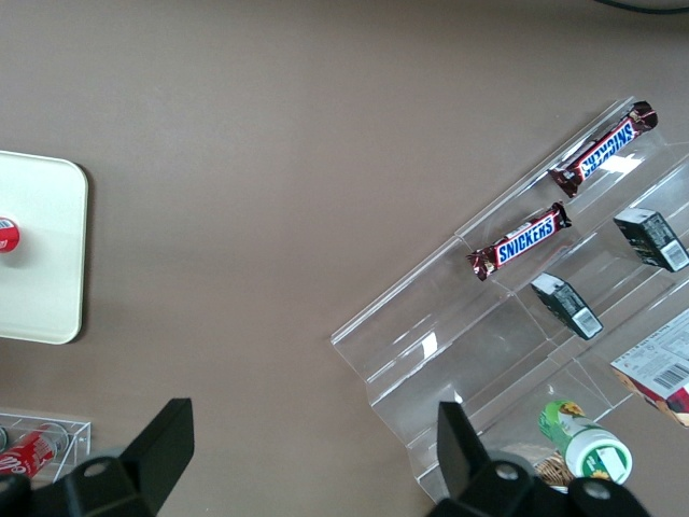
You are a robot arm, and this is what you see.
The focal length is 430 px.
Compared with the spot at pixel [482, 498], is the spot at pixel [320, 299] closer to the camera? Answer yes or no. no
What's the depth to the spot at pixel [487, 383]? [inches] About 24.2 inches from the camera.
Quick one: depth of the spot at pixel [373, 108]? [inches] 22.8 inches, roughly.
